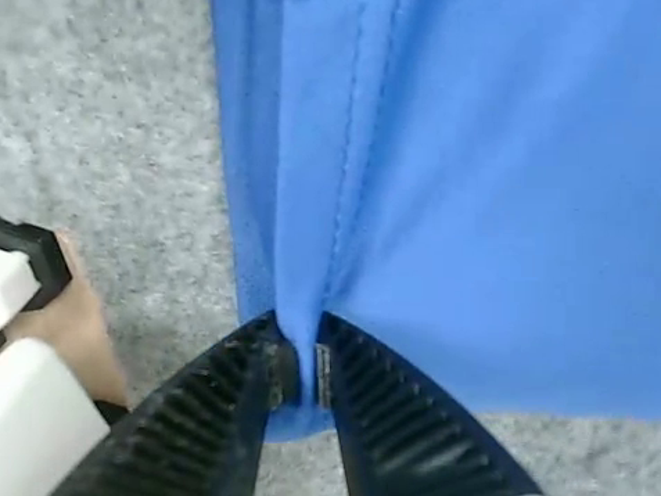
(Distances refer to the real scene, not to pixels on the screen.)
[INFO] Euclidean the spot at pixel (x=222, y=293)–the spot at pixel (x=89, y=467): 6.3 cm
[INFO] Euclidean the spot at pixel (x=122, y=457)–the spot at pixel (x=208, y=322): 6.3 cm
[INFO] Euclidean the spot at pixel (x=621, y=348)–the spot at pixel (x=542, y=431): 3.4 cm
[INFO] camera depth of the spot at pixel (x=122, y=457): 8.9 cm
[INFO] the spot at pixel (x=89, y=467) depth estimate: 8.7 cm
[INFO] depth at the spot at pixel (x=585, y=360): 14.3 cm
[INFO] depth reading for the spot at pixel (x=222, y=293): 14.7 cm
